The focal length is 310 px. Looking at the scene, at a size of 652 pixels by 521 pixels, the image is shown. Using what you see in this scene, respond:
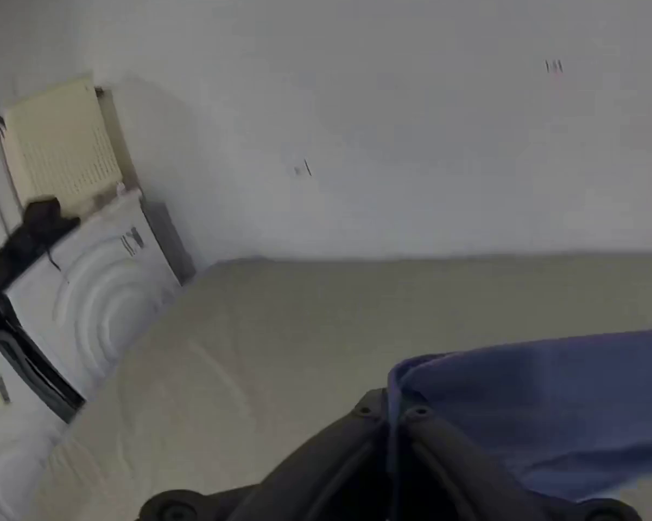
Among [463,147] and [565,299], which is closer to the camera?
[565,299]

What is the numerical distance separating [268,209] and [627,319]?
946 millimetres

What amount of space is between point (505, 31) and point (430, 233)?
52.9 cm

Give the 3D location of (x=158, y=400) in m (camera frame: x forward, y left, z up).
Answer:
(0.554, 0.366, -0.284)

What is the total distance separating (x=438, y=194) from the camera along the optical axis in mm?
703

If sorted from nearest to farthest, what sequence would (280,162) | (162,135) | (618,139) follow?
(618,139)
(280,162)
(162,135)

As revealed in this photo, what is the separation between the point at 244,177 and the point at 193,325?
1.447 feet

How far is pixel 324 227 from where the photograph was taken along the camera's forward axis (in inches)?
34.65

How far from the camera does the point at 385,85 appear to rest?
0.611 metres

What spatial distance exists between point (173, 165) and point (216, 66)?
0.383 meters

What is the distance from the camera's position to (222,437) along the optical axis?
45.1 cm

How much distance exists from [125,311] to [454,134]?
3.535ft

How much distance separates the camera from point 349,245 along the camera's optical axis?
878 millimetres

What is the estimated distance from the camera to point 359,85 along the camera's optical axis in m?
0.633

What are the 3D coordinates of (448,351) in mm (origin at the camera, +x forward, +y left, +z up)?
(479, -204, -157)

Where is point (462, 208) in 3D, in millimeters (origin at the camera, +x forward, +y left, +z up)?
(698, -331, 130)

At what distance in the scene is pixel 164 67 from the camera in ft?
2.557

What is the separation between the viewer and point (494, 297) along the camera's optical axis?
55.6 centimetres

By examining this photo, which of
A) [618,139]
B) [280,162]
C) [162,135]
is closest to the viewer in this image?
[618,139]

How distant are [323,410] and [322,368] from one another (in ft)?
0.290

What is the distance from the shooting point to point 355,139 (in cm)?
70.8

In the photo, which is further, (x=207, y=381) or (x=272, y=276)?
(x=272, y=276)

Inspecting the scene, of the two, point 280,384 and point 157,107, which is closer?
point 280,384
